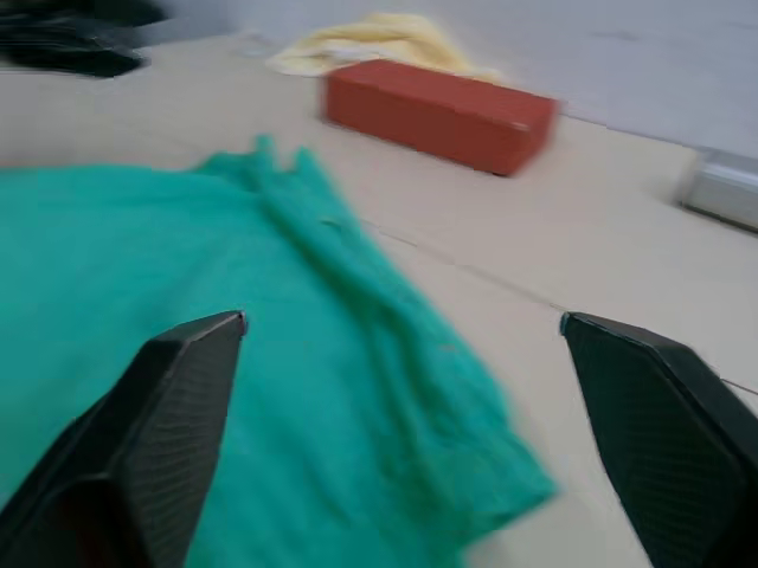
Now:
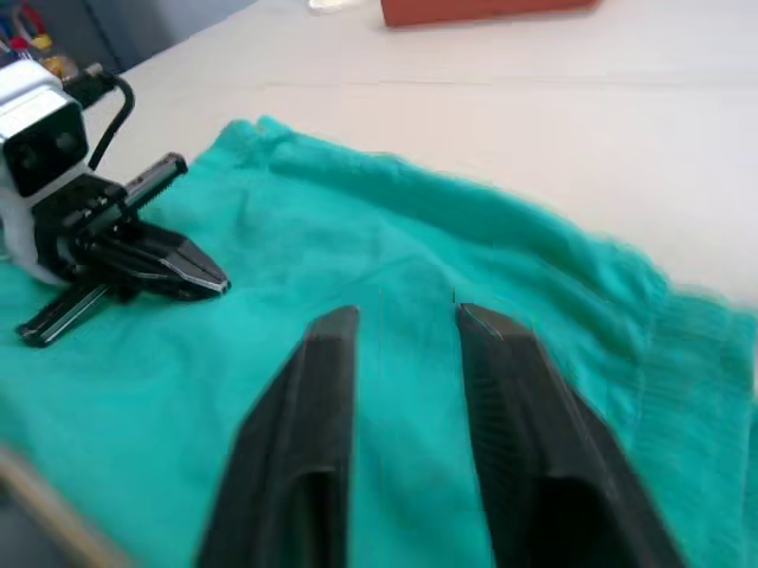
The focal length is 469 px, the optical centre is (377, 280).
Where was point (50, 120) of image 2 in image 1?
out of view
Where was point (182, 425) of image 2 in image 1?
out of view
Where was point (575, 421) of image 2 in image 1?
on the gripper
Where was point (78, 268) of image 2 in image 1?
out of view
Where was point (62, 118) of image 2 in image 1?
out of view
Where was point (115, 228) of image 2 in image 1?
out of view
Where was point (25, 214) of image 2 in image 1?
out of view
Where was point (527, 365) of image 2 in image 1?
on the gripper
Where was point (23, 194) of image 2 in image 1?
out of view
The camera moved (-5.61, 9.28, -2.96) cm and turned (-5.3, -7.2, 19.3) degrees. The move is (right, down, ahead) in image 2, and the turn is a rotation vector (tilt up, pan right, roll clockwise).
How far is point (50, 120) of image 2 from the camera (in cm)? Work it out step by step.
In image 1: out of view, so can't triangulate
Depth ≈ 19.8 cm
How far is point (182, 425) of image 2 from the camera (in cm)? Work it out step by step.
In image 1: out of view, so can't triangulate
Depth ≈ 17.9 cm
